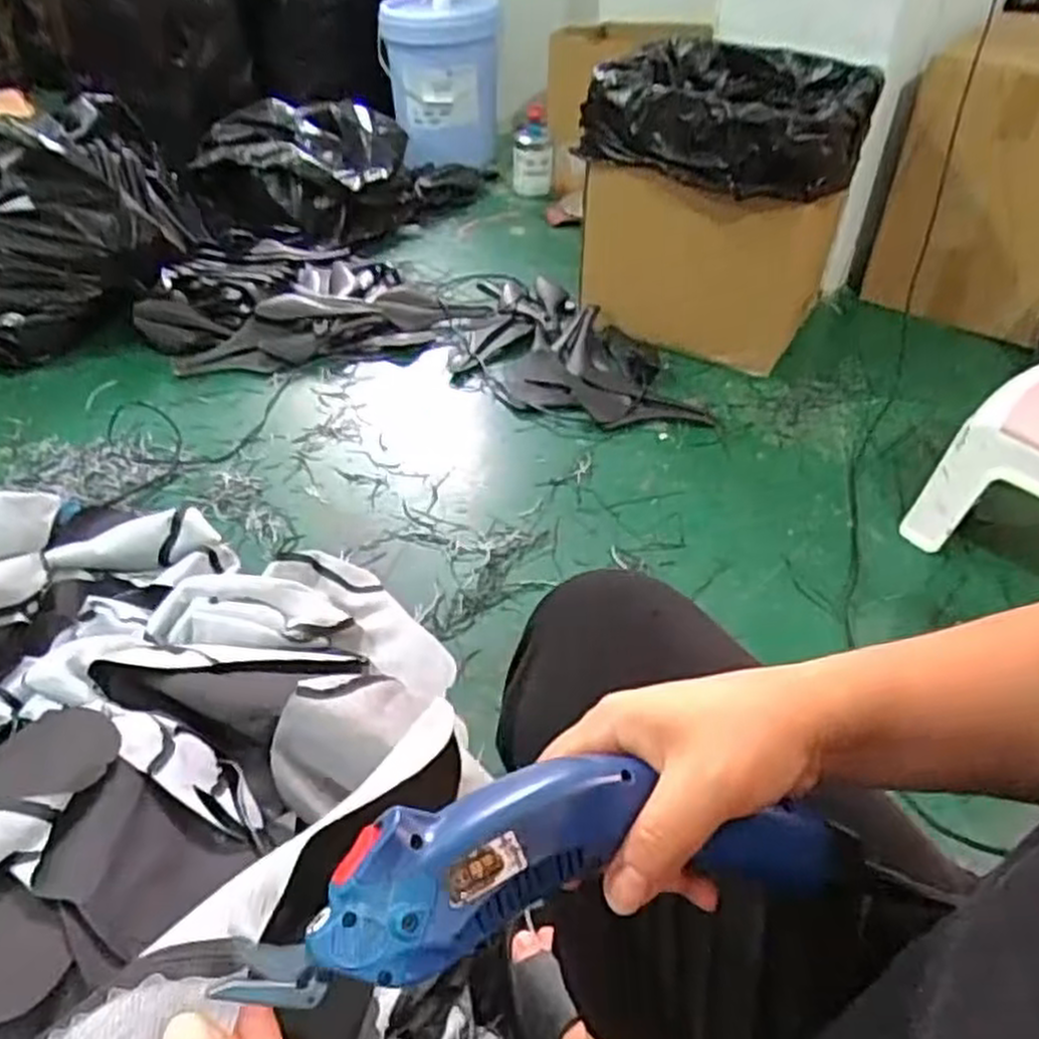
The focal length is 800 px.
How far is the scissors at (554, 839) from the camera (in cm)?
30.3
